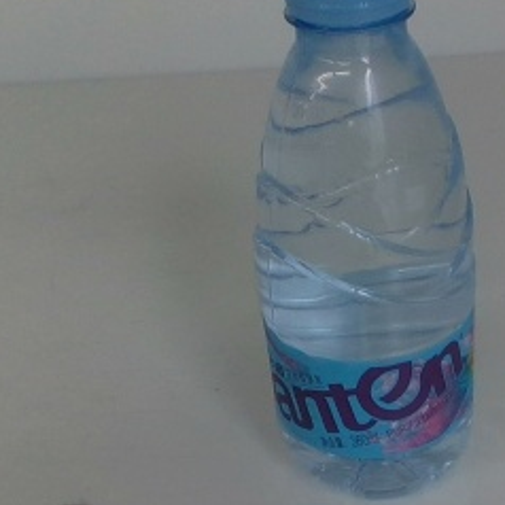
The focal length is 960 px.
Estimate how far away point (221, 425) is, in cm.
35.4
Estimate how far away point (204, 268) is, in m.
0.440
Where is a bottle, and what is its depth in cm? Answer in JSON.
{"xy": [361, 187], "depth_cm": 25.1}
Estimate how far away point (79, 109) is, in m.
0.597
